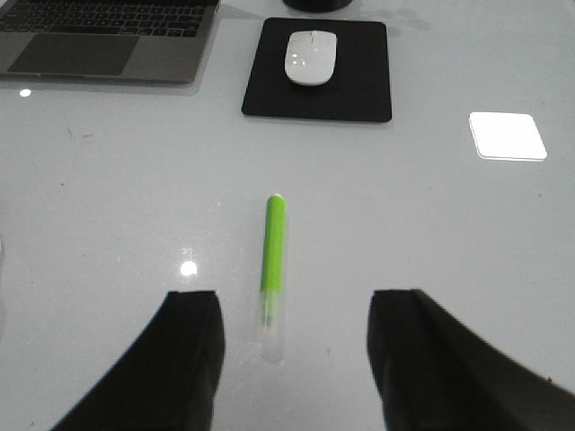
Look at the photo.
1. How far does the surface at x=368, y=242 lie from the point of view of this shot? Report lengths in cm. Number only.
38
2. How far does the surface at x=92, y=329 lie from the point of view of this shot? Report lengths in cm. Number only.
33
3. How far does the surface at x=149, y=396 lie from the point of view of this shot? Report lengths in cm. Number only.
7
